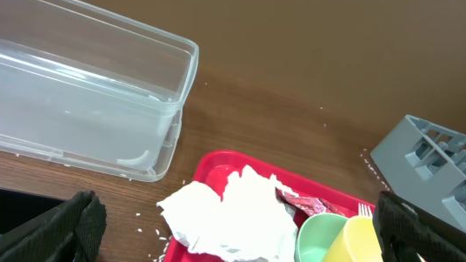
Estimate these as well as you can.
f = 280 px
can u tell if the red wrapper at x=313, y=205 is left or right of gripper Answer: right
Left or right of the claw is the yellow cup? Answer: right
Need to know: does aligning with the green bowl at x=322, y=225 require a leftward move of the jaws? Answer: no
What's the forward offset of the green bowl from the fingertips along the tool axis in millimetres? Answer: ~141 mm
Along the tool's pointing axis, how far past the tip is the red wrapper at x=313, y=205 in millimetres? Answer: ~179 mm
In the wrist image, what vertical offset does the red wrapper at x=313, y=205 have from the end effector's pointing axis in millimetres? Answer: down: 182 mm
